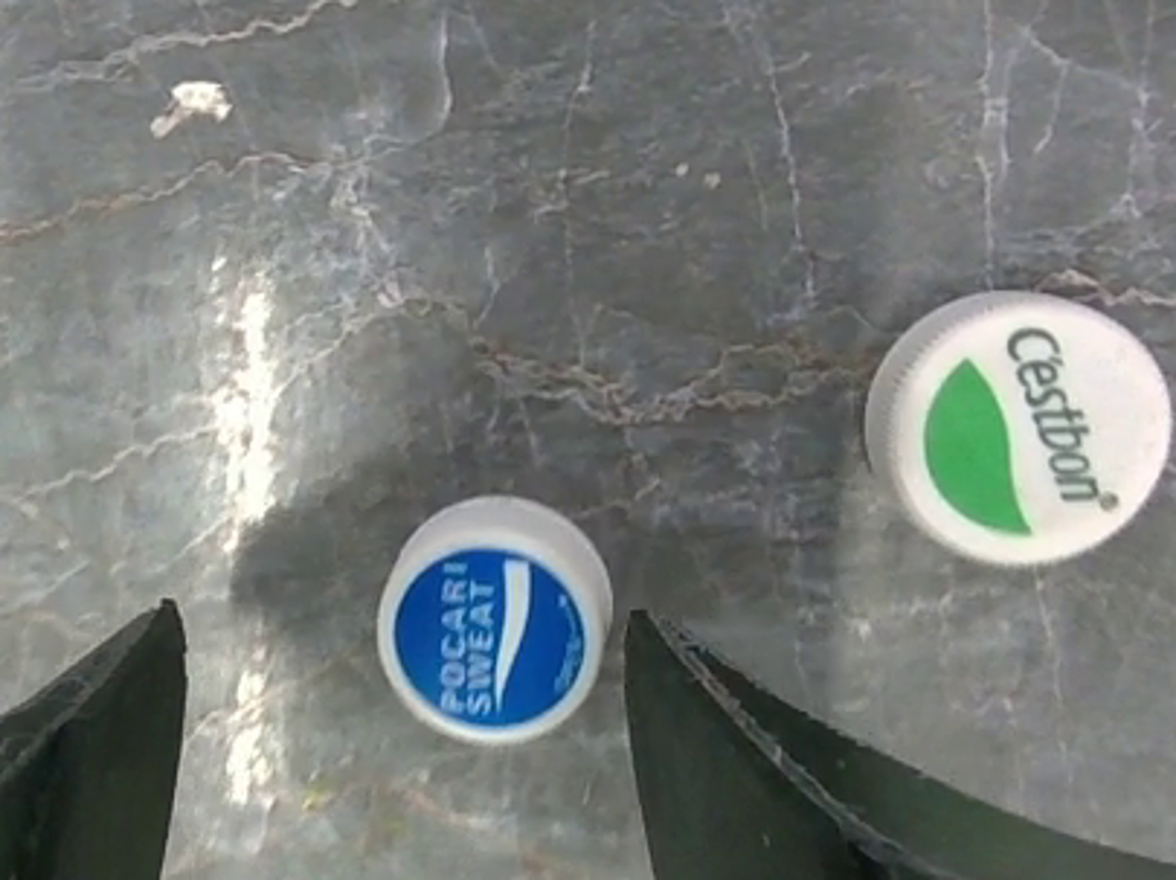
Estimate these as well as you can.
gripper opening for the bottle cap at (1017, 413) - 33 millimetres.
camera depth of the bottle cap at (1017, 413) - 130 millimetres.
